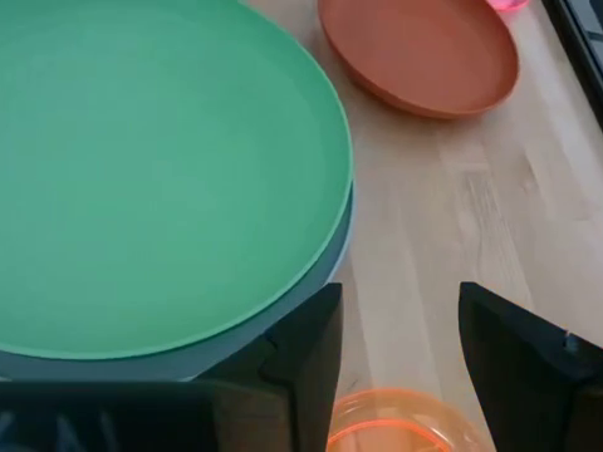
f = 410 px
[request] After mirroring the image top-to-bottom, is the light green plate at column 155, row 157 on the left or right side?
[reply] left
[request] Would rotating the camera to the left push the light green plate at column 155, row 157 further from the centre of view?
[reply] no
